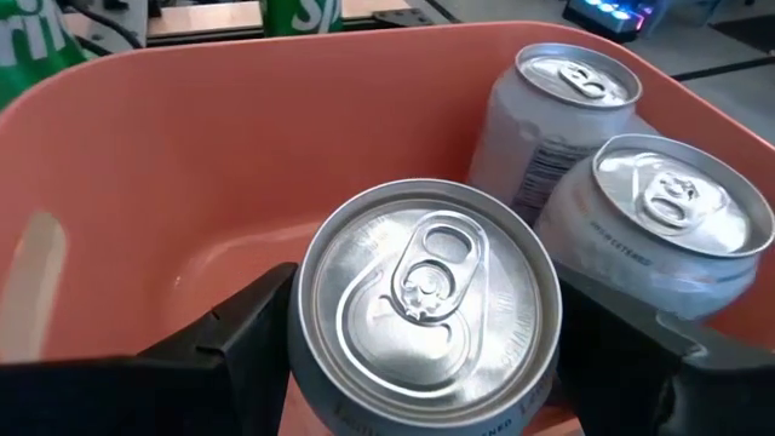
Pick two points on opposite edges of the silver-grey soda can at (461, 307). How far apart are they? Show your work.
Actual span ≈ 5.7 cm
Edges: (292, 305), (561, 309)
Span in the image = √((561 - 292)² + (309 - 305)²) = 269 px
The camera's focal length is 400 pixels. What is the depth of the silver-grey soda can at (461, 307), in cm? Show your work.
Distance from the camera = focal length · actual span / span in the image = 400 · 5.7 / 269 = 8.5 cm
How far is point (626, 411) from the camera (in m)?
0.073
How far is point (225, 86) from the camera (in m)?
0.194
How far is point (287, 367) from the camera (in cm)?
9.0
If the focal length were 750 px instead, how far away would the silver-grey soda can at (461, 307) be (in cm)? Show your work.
Distance from the camera = focal length · actual span / span in the image = 750 · 5.7 / 269 = 15.9 cm
